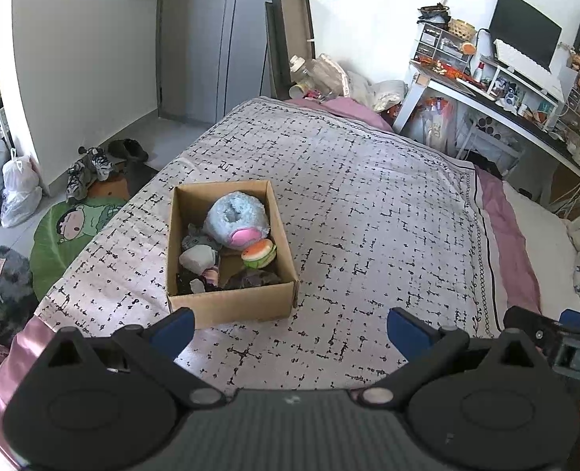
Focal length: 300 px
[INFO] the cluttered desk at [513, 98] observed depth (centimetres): 88
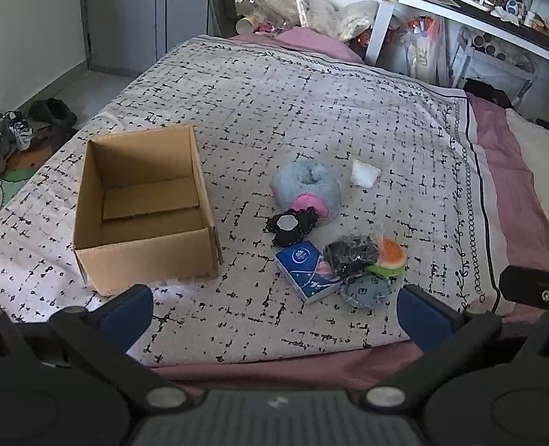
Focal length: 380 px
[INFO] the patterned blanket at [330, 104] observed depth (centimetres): 73
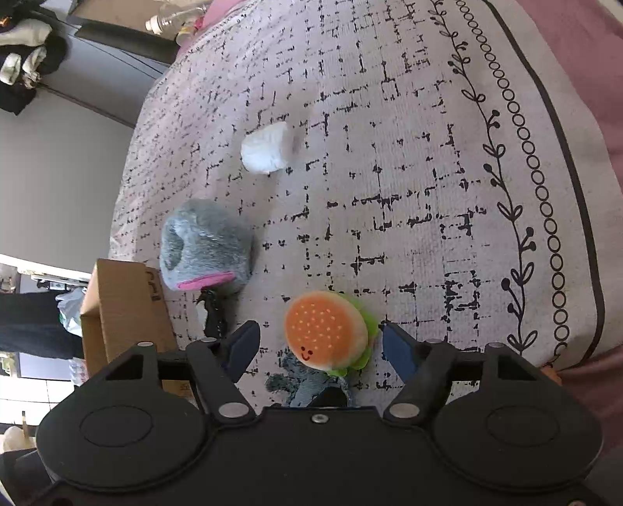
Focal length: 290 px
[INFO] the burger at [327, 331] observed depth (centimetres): 16
